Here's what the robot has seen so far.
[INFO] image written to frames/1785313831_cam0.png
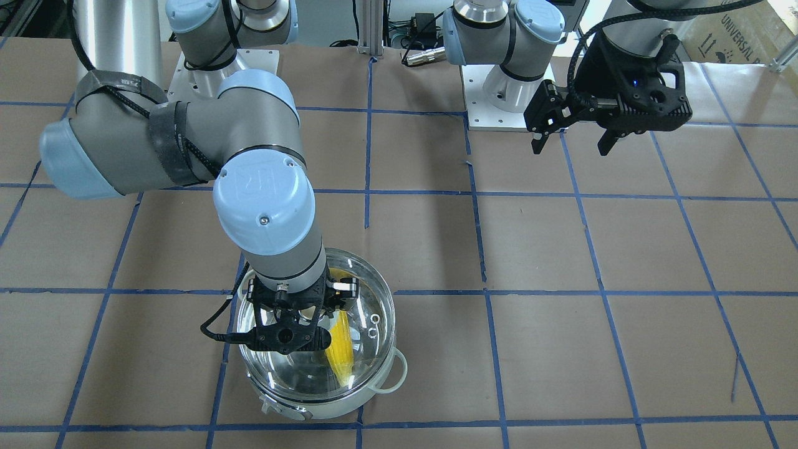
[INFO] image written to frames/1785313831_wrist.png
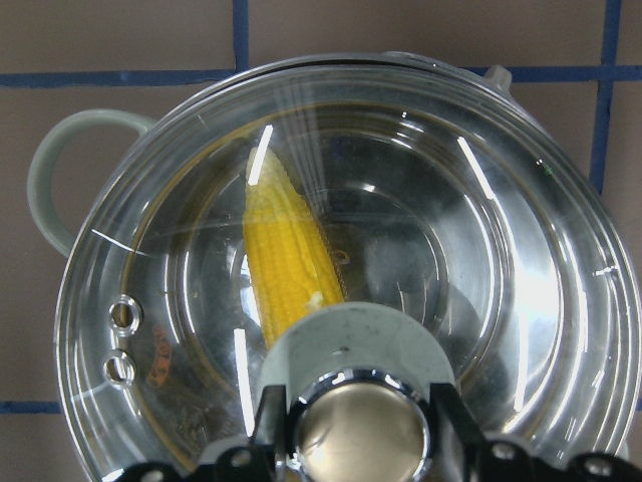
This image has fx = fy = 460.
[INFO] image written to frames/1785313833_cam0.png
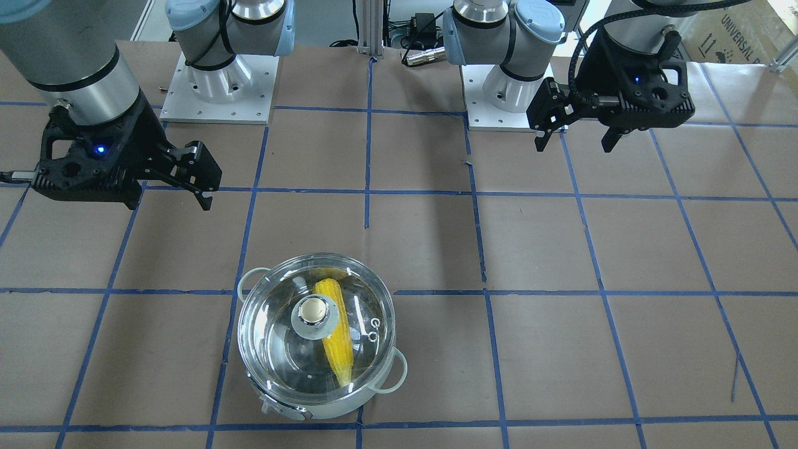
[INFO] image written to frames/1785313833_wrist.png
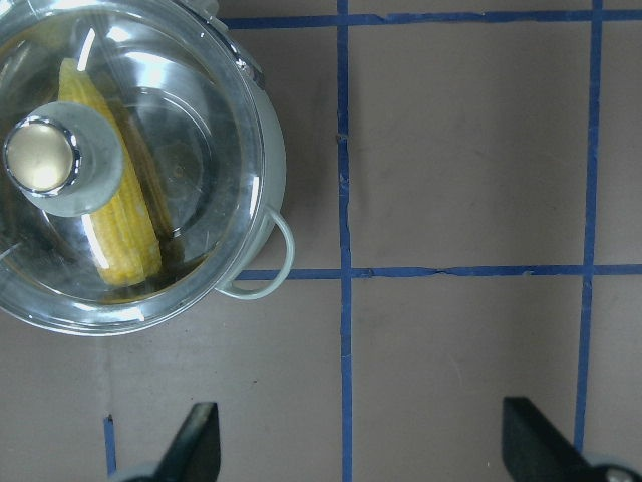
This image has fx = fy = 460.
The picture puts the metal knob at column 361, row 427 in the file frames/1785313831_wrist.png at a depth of 138mm.
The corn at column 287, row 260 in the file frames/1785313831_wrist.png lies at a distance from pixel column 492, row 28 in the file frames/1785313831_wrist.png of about 204mm.
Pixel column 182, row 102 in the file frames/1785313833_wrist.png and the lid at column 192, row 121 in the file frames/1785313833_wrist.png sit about 18mm from each other.
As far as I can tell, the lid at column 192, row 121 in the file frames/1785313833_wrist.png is 404mm from the camera.
